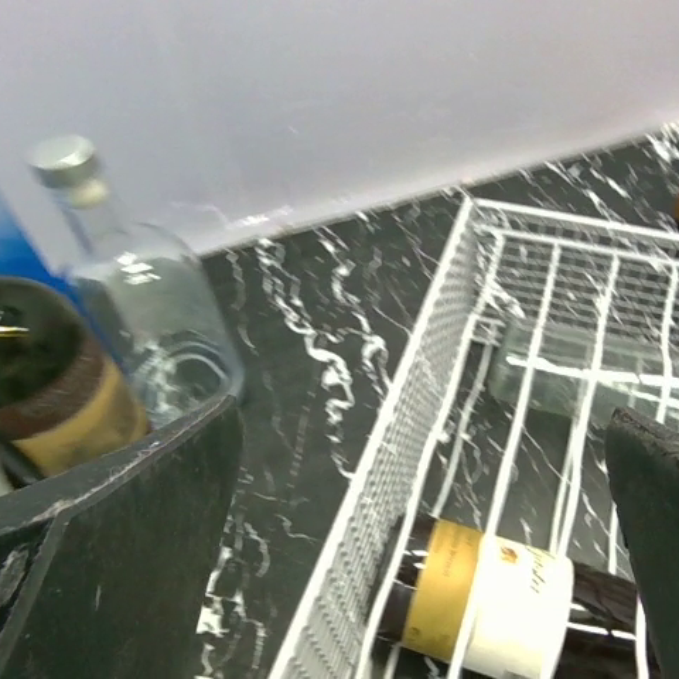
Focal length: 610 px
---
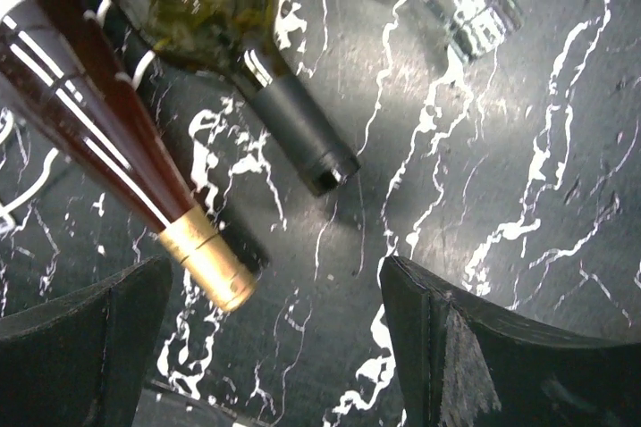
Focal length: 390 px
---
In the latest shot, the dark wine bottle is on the left.
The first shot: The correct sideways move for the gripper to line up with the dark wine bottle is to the right.
